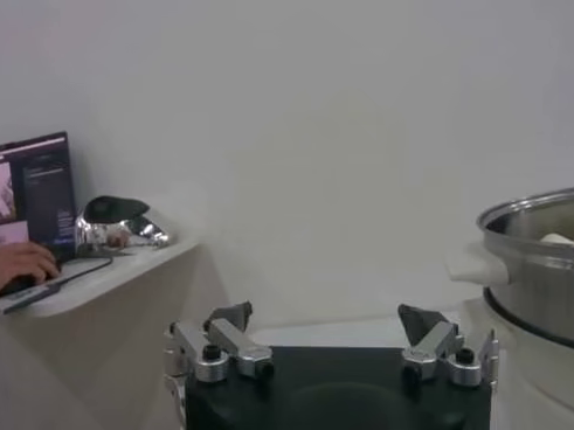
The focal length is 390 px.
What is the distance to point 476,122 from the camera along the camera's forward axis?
0.633 m

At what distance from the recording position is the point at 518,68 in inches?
23.80

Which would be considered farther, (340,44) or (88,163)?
(88,163)

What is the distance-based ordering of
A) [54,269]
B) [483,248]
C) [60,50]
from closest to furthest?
[483,248] < [54,269] < [60,50]

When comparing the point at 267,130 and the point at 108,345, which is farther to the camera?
the point at 108,345

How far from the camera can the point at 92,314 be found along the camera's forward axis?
35.52 inches

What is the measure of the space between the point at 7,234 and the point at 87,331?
275 mm

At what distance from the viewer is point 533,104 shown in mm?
605

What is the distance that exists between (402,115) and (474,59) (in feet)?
0.477

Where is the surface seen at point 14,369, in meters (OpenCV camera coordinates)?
(-0.679, 0.387, 0.999)

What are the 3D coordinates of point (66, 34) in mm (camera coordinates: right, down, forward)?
(-460, -377, 829)

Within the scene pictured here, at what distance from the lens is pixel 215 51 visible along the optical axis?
74.3cm

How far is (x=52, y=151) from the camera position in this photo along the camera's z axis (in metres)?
0.845

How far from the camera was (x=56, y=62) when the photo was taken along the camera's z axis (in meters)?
0.844

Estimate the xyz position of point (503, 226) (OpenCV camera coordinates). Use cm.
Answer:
(23.1, 1.2, 39.5)

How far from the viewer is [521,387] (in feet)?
1.045

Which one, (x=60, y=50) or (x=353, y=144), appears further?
(x=60, y=50)

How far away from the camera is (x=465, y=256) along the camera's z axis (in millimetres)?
338

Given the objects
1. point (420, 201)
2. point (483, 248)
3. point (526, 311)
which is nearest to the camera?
point (526, 311)

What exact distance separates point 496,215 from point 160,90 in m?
0.663

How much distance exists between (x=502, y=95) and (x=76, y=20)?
0.842 metres

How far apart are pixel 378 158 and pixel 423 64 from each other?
6.91 inches

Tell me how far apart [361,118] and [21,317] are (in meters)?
0.577
